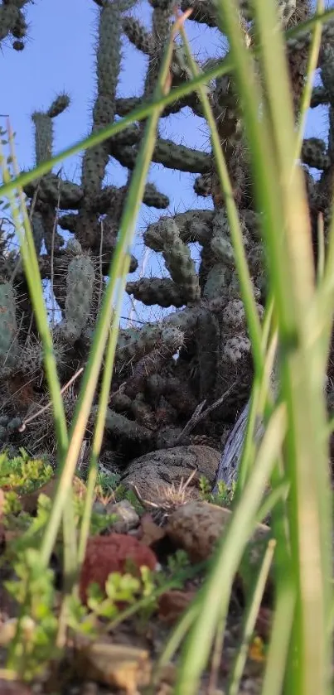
At what distance from the camera does the rock located at x=208, y=530 appear?
(A) 73 centimetres
(B) 45 centimetres
A
What depth does the camera see the reddish rock located at x=113, y=559 at?
(A) 136 centimetres
(B) 67 centimetres
B
